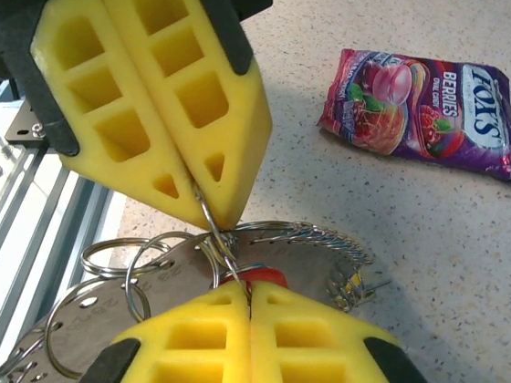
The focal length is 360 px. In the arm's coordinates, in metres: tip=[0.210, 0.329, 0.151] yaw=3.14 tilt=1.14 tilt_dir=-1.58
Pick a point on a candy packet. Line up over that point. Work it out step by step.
Candy packet: at (435, 111)
Spot straight below the gripper: (251, 382)
Error right in the image ≈ 0.153 m
Error up in the image ≈ 0.183 m
Image right, in the arm's axes = (cos(yaw), sin(yaw)) = (cos(3.14), sin(3.14)) = (-1.000, 0.002)
Image up, in the arm's axes = (-sin(yaw), cos(yaw)) = (-0.002, -1.000)
Move = error right × image right + error up × image up = 0.153 × (-1.000, 0.002) + 0.183 × (-0.002, -1.000) = (-0.153, -0.183) m
Target = tip + move = (0.210, 0.329) + (-0.153, -0.183) = (0.057, 0.146) m
Length of the move = √((-0.153)² + (-0.183)²) = 0.239 m
Lined up before moving (within 0.02 m)? 0.239 ≥ 0.02, so no
